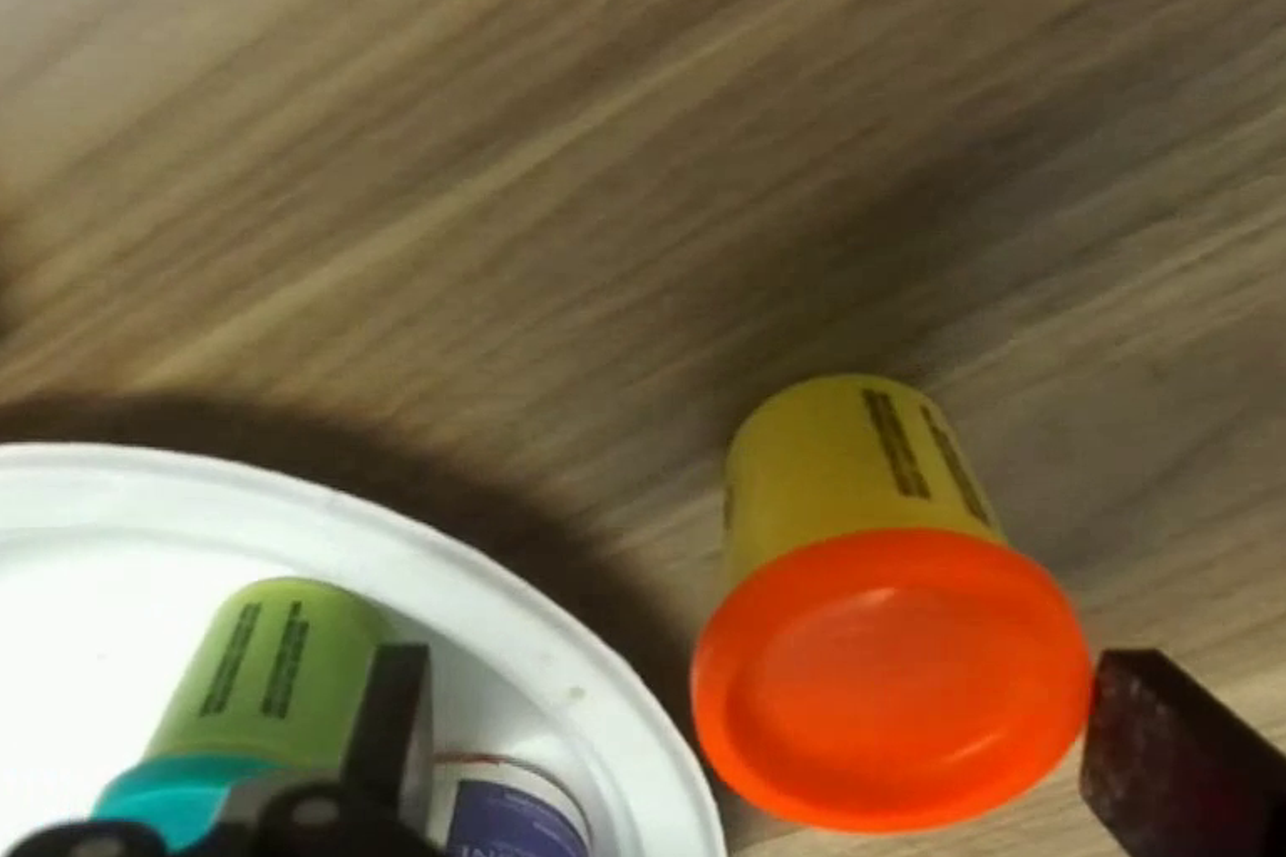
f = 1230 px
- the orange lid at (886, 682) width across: 50 millimetres.
